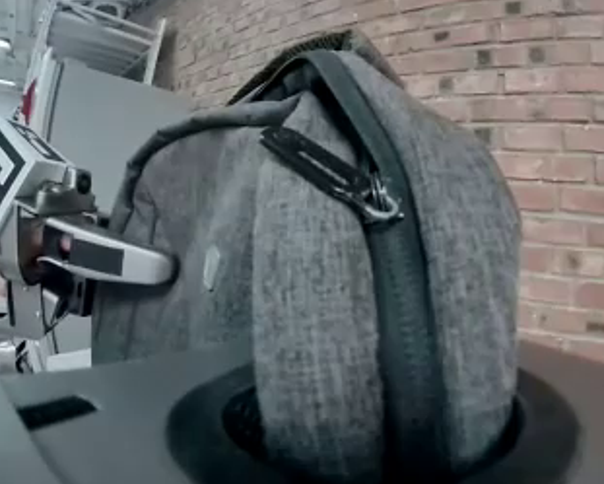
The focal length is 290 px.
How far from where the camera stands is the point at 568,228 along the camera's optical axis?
40.8 centimetres

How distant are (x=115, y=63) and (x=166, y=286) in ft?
7.136

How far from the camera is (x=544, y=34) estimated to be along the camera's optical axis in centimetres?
35.8

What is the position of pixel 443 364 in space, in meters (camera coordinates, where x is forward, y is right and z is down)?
(0.065, 0.032, 0.031)

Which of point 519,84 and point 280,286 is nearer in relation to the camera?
point 280,286

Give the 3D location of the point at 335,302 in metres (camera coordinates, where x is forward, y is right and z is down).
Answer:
(0.072, 0.008, 0.015)

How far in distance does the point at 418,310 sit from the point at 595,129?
60.7 centimetres

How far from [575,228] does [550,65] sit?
13.20 inches

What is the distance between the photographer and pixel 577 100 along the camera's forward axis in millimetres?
349

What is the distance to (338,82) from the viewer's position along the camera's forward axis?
3.38 inches

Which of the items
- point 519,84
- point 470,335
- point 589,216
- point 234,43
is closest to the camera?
point 470,335

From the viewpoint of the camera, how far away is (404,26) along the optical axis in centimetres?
56.3

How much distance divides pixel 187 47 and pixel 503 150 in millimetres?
1560

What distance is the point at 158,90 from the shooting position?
1019mm

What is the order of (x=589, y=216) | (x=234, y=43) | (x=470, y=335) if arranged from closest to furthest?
(x=470, y=335) → (x=589, y=216) → (x=234, y=43)

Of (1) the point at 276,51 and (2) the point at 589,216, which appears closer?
(2) the point at 589,216

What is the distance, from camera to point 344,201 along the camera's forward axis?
7.7 cm

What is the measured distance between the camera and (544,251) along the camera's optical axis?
17.48 inches

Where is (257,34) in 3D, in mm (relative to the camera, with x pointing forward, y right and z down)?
(936, -204, -752)

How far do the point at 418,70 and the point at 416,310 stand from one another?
0.680 metres

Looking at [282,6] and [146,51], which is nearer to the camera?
[282,6]

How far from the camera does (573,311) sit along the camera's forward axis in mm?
419

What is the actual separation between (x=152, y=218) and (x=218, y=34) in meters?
1.297
